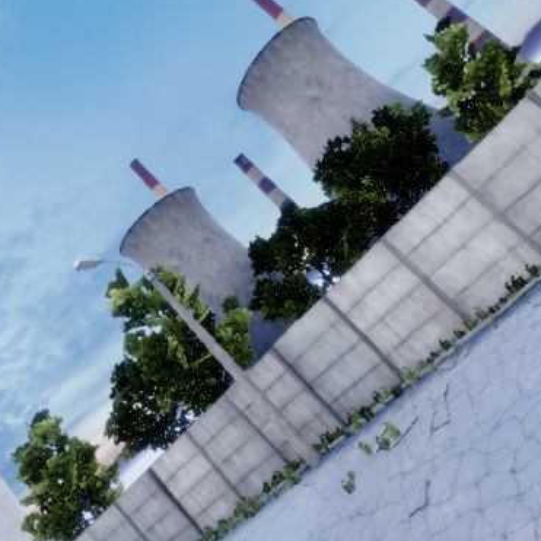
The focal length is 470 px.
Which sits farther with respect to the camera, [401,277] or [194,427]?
[194,427]

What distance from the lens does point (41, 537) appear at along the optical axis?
25.9 m

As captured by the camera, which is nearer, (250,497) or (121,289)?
(250,497)

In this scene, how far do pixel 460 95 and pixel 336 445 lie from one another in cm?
1402

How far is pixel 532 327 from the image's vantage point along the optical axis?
11.3 meters

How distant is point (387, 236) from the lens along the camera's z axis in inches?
590

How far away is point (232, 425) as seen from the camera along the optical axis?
1929cm

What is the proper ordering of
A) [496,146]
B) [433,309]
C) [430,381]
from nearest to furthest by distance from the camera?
[496,146], [430,381], [433,309]

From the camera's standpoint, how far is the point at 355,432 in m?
15.9

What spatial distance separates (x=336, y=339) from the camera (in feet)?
54.5

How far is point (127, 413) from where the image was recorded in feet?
81.2

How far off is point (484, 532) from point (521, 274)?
27.7 feet

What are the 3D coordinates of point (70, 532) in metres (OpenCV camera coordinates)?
(-10.47, 13.38, 26.47)

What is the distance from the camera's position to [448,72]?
17.2 metres

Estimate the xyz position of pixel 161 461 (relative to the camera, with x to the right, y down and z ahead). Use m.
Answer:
(-4.70, 7.91, 21.26)

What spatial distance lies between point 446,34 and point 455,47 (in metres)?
1.11

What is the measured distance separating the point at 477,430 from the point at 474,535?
2566mm

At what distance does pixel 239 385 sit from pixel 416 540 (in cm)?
1027

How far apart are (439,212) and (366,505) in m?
8.09

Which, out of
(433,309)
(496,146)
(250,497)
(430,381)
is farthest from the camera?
(250,497)

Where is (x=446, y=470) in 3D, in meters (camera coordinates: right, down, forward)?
(3.37, 3.70, 9.69)

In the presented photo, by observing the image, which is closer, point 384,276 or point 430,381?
point 430,381

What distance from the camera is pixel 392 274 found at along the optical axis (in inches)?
600
